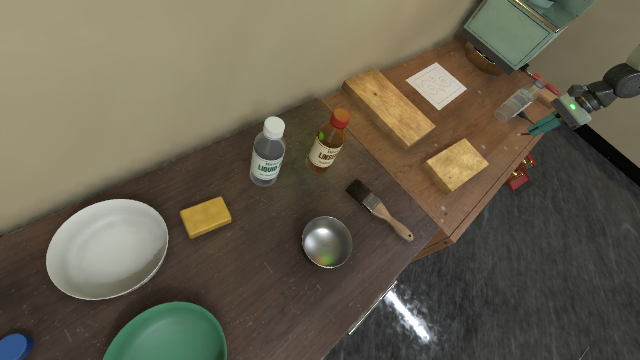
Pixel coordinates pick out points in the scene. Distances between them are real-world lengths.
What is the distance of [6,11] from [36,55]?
46mm

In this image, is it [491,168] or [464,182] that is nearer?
[464,182]

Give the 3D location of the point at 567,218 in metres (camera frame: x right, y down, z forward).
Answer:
(1.782, 0.277, 2.048)

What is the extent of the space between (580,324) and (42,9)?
2.434 metres

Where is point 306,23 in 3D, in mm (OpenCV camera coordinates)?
(-25, -285, 518)

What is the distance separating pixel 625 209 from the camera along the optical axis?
90.53 inches

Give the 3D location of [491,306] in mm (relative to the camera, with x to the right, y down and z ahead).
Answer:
(921, 680, 1528)

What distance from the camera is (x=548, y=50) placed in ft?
8.313

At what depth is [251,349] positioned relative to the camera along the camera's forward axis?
0.441 m

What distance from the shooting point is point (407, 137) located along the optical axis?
763 millimetres

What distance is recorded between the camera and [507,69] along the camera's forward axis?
3.401ft

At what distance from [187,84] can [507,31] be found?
1.067m

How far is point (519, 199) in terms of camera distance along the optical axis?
2.003 meters

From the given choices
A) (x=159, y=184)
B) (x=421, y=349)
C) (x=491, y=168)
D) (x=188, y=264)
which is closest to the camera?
(x=188, y=264)

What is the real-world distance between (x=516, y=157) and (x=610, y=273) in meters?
1.783

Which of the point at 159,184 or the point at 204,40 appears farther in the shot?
the point at 159,184

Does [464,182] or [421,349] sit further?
[421,349]

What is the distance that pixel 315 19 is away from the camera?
526 millimetres

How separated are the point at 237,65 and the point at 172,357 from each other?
0.462 m

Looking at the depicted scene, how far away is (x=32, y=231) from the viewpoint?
1.429 ft

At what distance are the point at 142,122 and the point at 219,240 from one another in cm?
22.9

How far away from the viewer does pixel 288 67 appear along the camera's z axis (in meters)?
0.585

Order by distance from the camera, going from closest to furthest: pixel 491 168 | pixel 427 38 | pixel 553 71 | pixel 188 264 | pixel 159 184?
1. pixel 188 264
2. pixel 159 184
3. pixel 491 168
4. pixel 427 38
5. pixel 553 71
